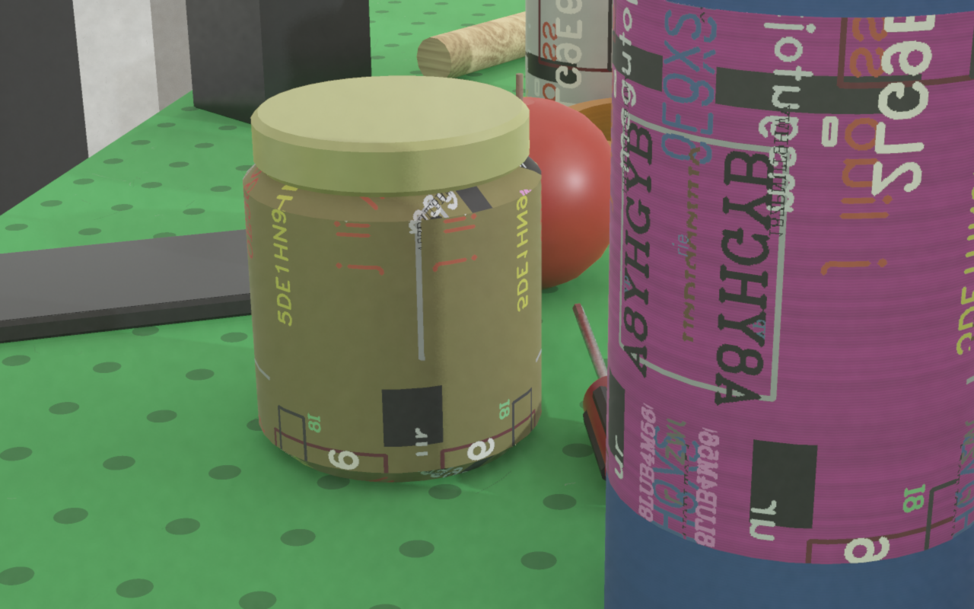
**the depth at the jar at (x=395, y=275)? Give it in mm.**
443mm

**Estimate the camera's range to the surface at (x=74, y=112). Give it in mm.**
2508mm

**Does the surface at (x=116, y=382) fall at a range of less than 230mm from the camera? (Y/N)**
N

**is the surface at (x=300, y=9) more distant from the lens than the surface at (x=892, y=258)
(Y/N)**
Y

